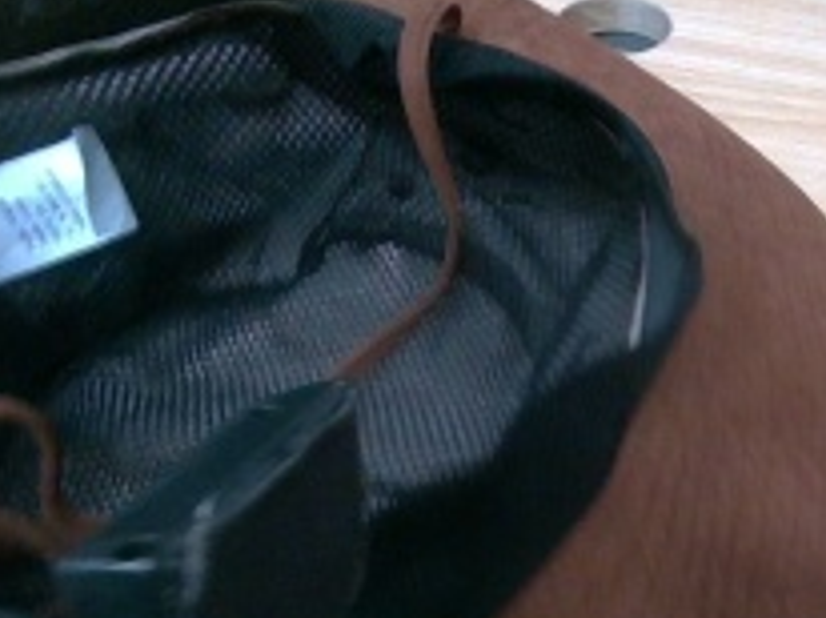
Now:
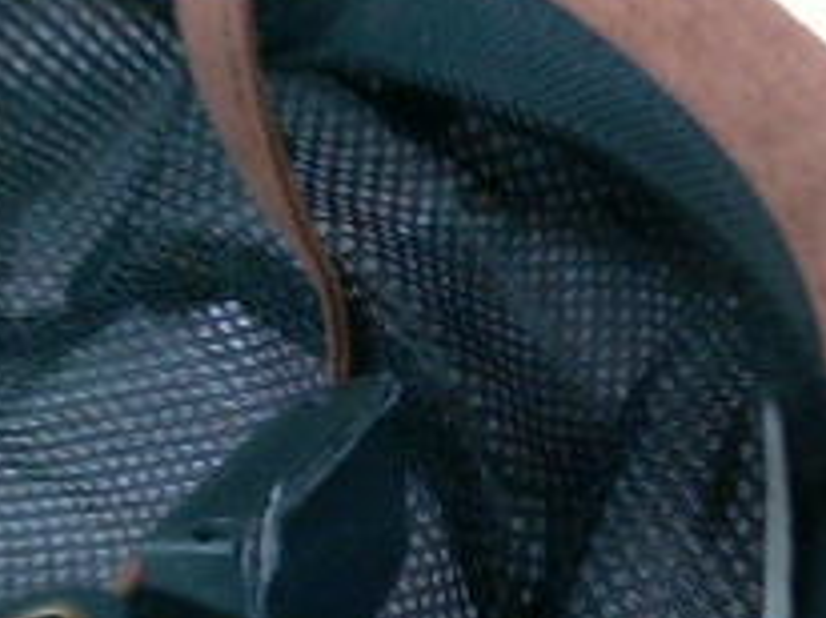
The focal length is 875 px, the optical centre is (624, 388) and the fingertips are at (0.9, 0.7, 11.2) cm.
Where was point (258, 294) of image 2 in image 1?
[403, 237]
